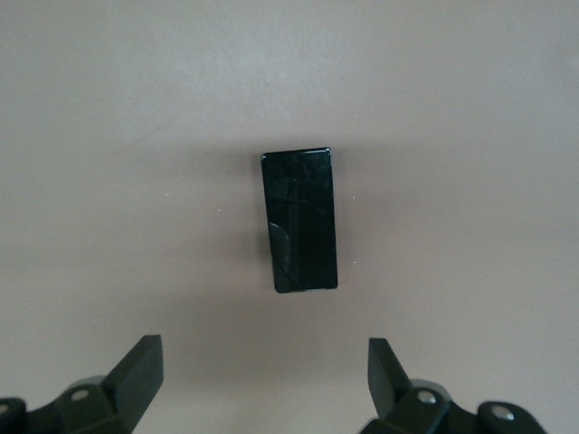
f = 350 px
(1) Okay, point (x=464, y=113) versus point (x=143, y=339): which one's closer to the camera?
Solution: Point (x=143, y=339) is the nearer one.
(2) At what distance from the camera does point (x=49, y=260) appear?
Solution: About 0.372 m from the camera.
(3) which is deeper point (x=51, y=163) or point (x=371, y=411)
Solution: point (x=371, y=411)
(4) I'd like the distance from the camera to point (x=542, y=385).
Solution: About 0.462 m.
